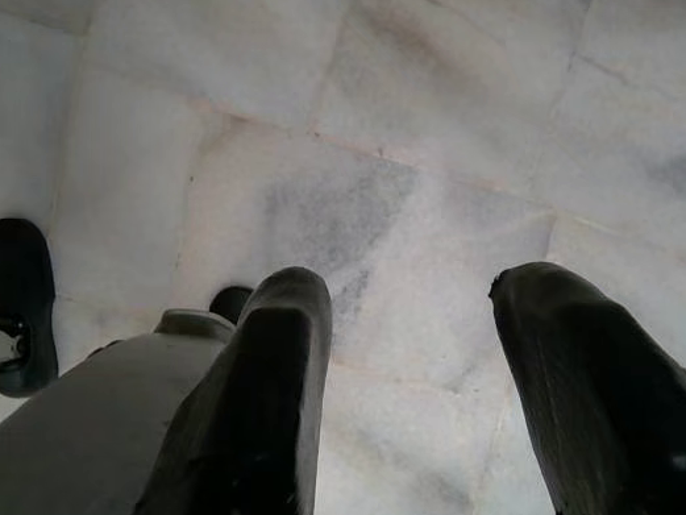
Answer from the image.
### Measure how far the pale tiled floor at (349, 96) and point (163, 9) are from each other. In cm, please. Digits only.
23.7

### Give the depth of the pale tiled floor at (349, 96) relative to the camera. In cm, please. Digits only.
62.9

### Is it more than 110 centimeters from the camera to point (539, 138)? Answer yes or no.
No

